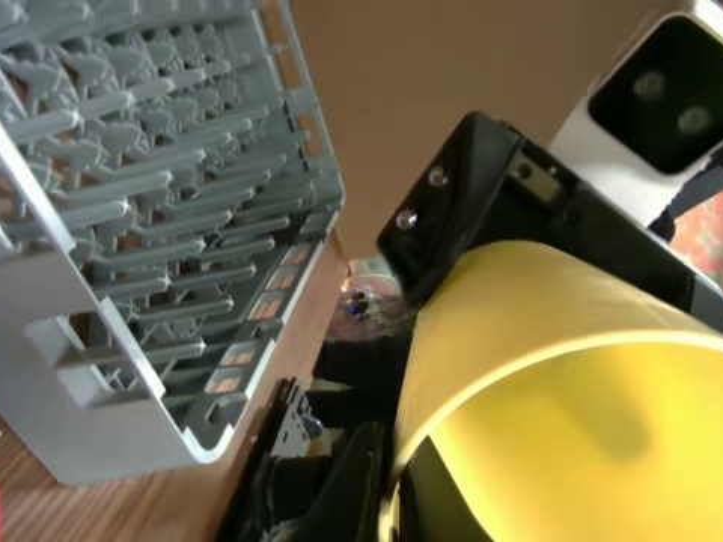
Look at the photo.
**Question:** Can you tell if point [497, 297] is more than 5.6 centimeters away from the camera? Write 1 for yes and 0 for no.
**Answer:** 1

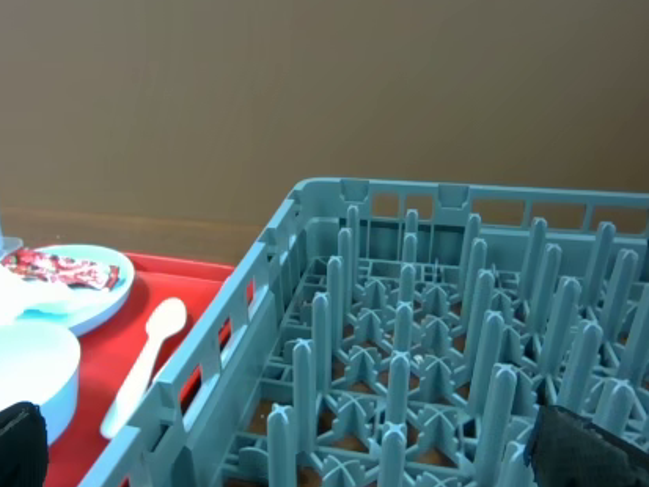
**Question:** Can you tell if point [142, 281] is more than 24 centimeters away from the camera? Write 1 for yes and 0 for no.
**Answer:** 1

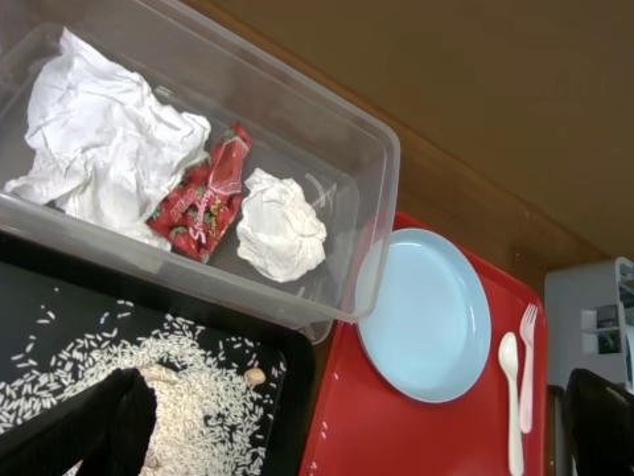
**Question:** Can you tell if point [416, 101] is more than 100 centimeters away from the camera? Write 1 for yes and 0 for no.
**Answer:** 0

